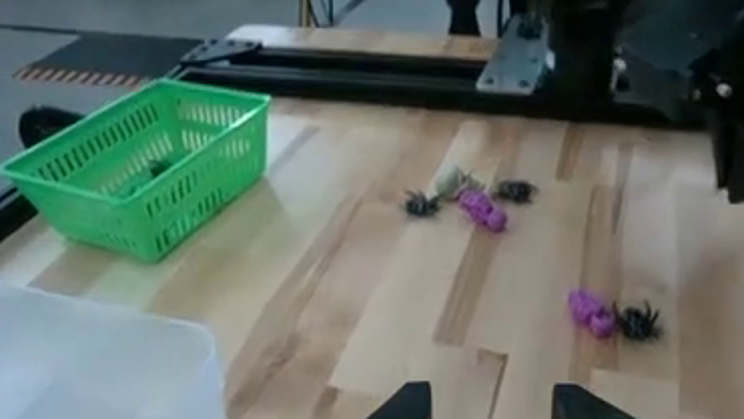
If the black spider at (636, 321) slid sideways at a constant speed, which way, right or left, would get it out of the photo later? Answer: left
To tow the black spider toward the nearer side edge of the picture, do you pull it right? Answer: yes
